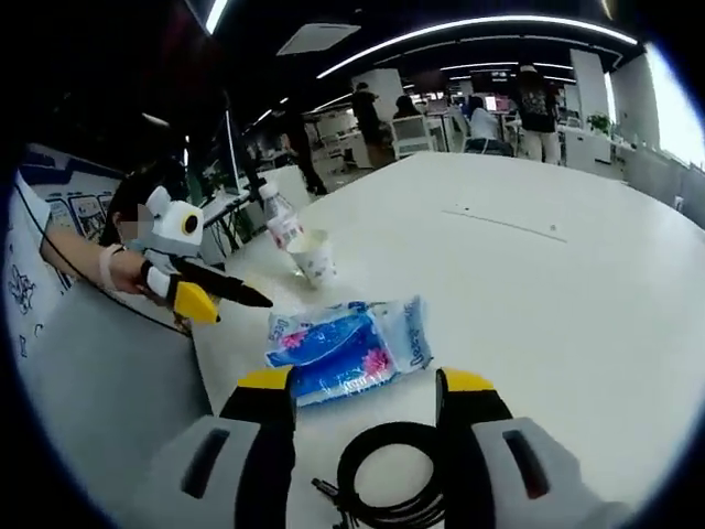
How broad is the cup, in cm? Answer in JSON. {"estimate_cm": 5.7}
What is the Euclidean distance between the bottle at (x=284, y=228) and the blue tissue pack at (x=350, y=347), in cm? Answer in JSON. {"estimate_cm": 23.4}
